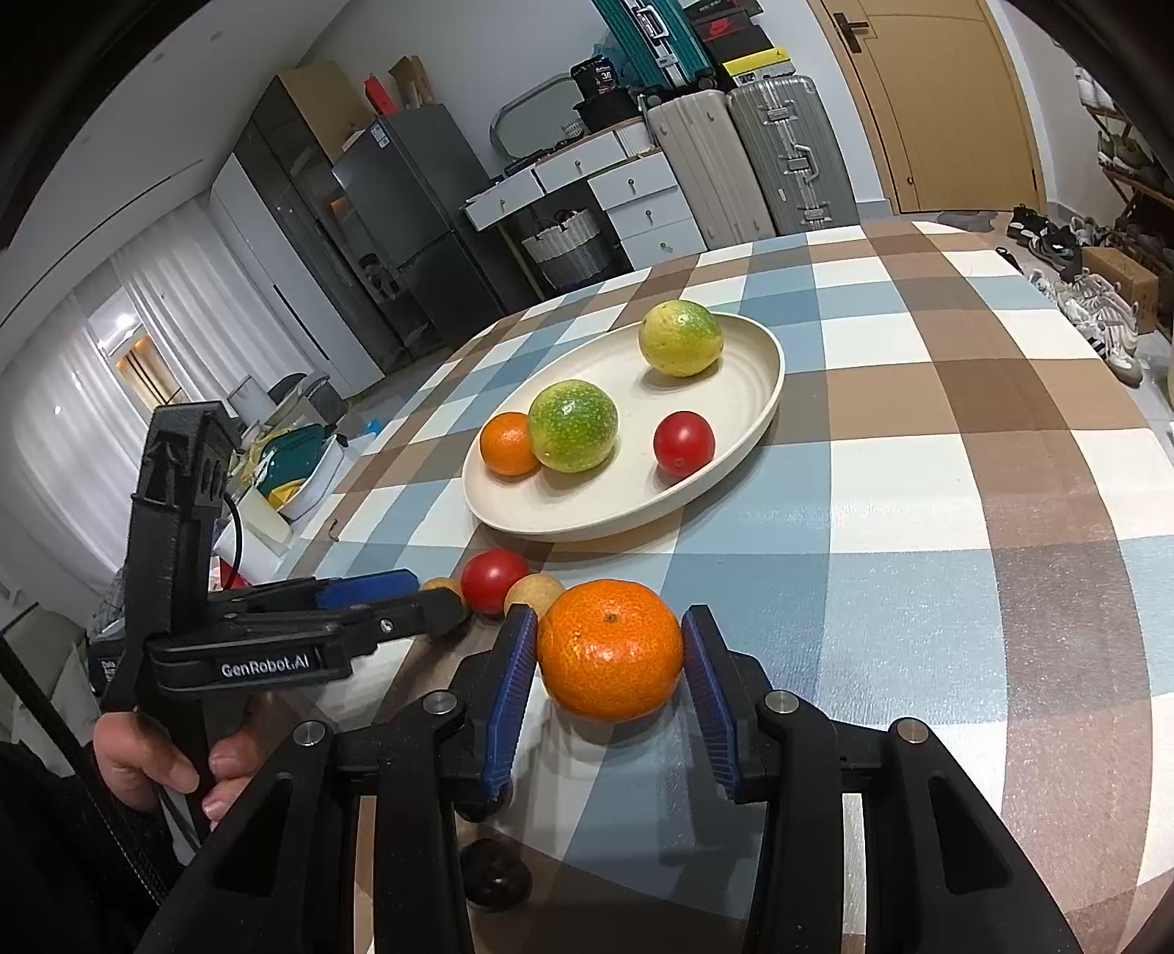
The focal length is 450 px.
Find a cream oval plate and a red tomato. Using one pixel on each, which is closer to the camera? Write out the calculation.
Cream oval plate: at (625, 492), depth ≈ 22.6 cm
Red tomato: at (682, 442), depth ≈ 19.5 cm
Comparison: 19.5 < 22.6
Closer to the camera: red tomato
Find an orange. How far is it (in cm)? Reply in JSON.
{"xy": [609, 641], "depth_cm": 10.6}
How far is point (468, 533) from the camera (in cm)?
26.8
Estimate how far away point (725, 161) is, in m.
1.274
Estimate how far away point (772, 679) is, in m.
0.134
